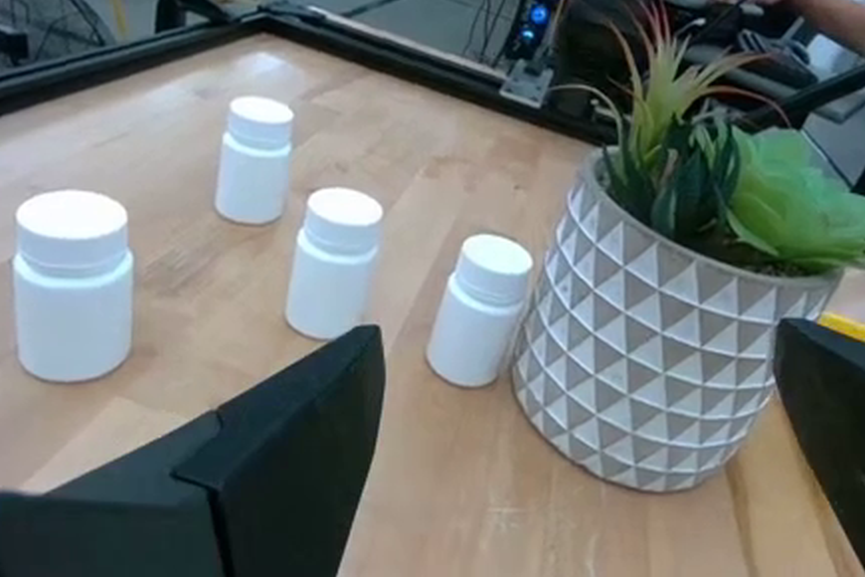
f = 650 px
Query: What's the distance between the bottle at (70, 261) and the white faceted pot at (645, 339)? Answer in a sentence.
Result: The straight-line distance between the bottle at (70, 261) and the white faceted pot at (645, 339) is 8.8 inches.
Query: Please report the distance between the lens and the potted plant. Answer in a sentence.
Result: The potted plant is at a depth of 10.1 inches.
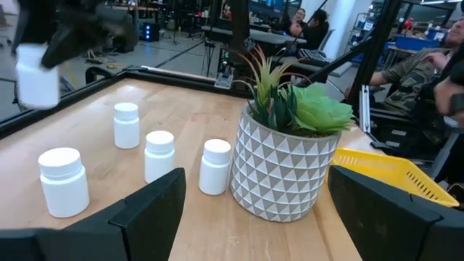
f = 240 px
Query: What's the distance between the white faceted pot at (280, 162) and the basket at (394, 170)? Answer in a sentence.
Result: The straight-line distance between the white faceted pot at (280, 162) and the basket at (394, 170) is 10.0 inches.
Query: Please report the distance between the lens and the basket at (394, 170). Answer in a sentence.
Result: The basket at (394, 170) is at a depth of 15.5 inches.
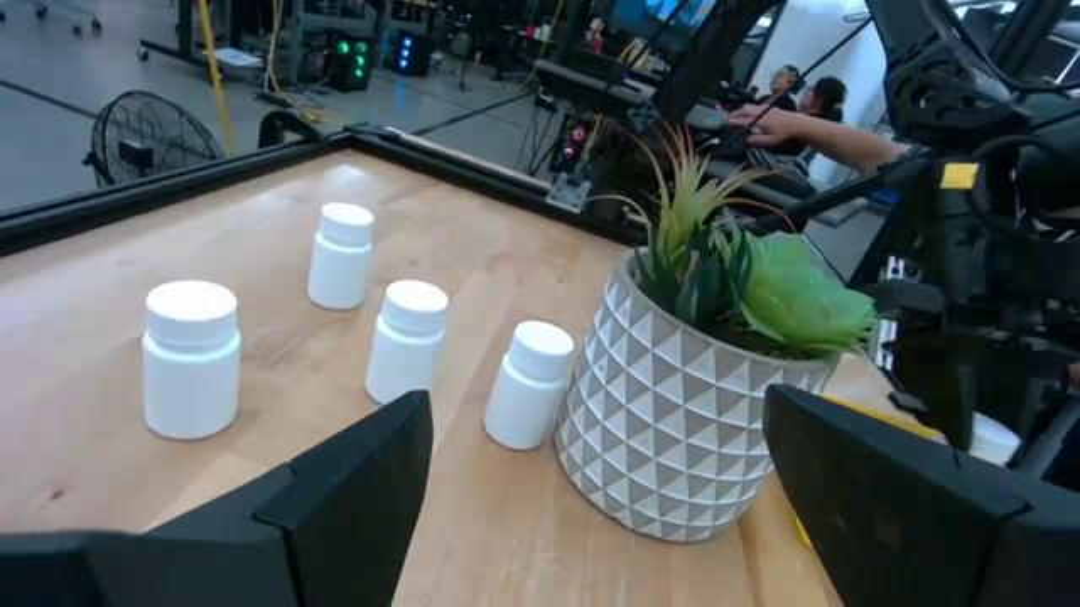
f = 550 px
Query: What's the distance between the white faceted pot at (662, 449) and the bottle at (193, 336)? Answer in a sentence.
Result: The straight-line distance between the white faceted pot at (662, 449) and the bottle at (193, 336) is 8.9 inches.
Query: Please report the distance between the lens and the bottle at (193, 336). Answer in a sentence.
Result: The bottle at (193, 336) is at a depth of 9.5 inches.
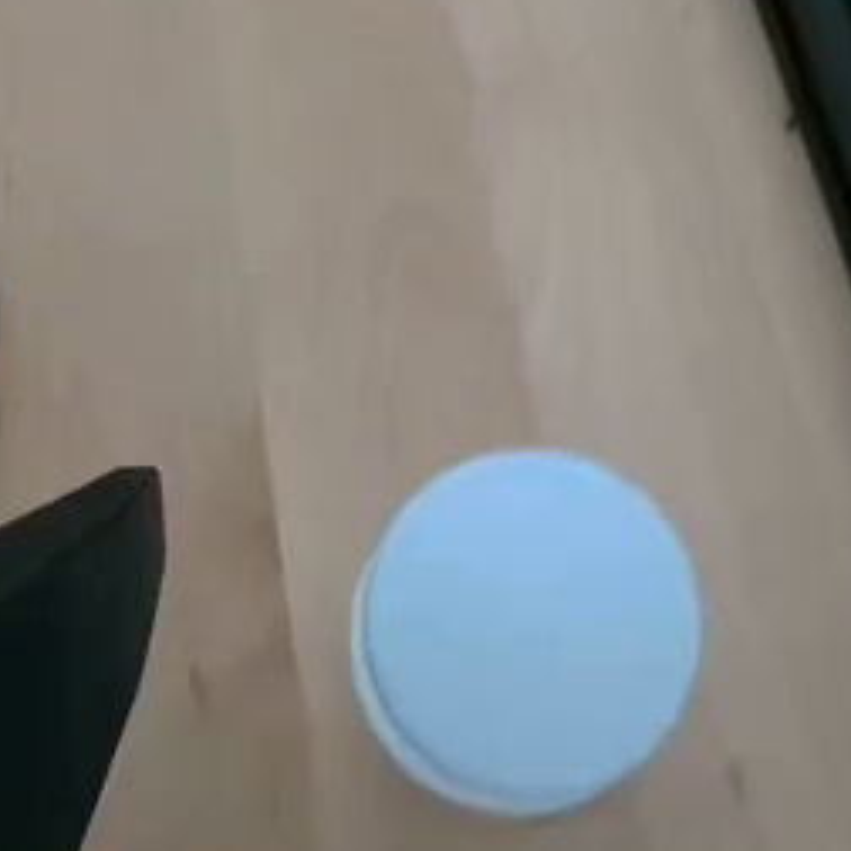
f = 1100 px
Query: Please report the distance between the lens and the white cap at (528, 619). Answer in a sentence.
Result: The white cap at (528, 619) is at a depth of 5.0 inches.
